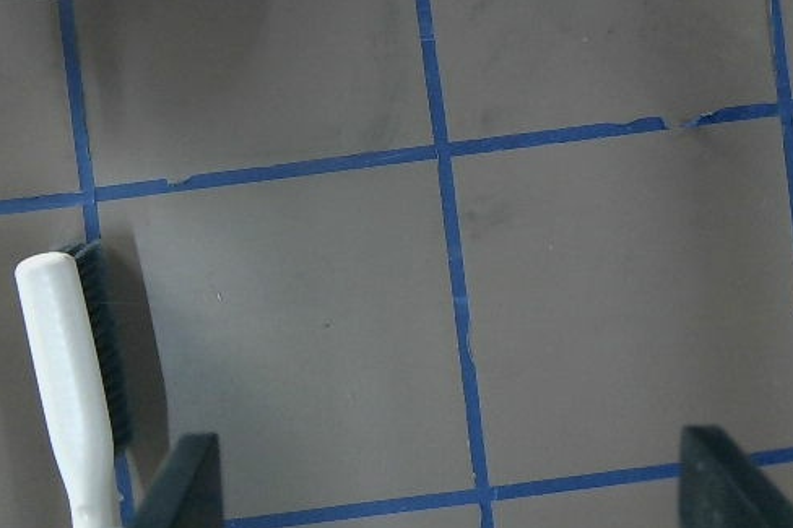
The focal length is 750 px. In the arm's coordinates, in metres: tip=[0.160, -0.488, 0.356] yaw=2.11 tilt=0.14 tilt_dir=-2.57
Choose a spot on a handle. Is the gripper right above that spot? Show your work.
Handle: at (59, 335)
Going straight down, the gripper lands at: (413, 284)
Gap right in the image: about -0.220 m
Gap up in the image: about -0.021 m
Image right, in the arm's axes = (cos(yaw), sin(yaw)) = (cos(2.11), sin(2.11)) = (-0.513, 0.858)
Image up, in the arm's axes = (-sin(yaw), cos(yaw)) = (-0.858, -0.513)
Move = gap right * image right + gap up * image up = -0.220 * (-0.513, 0.858) + (-0.021) * (-0.858, -0.513) = (0.131, -0.178) m
New position = tip + move = (0.160, -0.488) + (0.131, -0.178) = (0.291, -0.666) m
Length of the move = sqrt(0.131^2 + (-0.178)^2) = 0.221 m
Lined up (within 0.02 m)? 0.221 >= 0.02, so no
